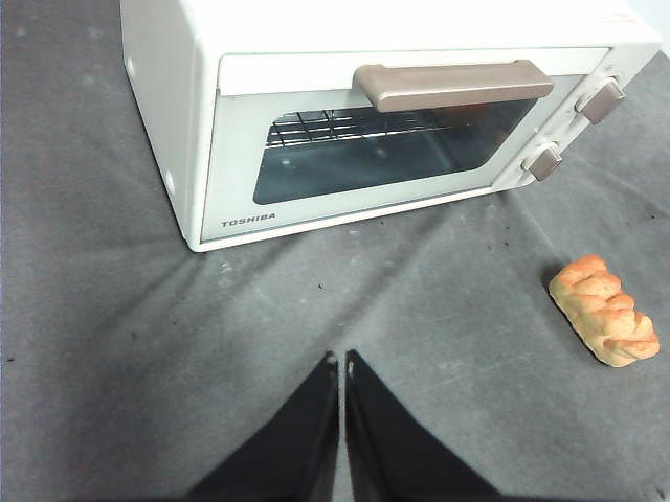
### To decrease the gap between the bread located at (x=620, y=335) and the handle located at (x=396, y=89) by moving only the bread located at (x=620, y=335), do I sweep it right or left in the image?
left

### When painting this scene from back to front, would the handle located at (x=396, y=89) be painted before the bread located at (x=620, y=335)?
no

### In image coordinates where x increases rightward, what sign, negative or positive, does the horizontal displacement from the bread located at (x=620, y=335) to the handle located at (x=396, y=89) have?
negative

### Under the rule 'ignore the bread located at (x=620, y=335) unless it is the farther of it and the handle located at (x=396, y=89) from the lens', is the bread located at (x=620, y=335) ignored?
no

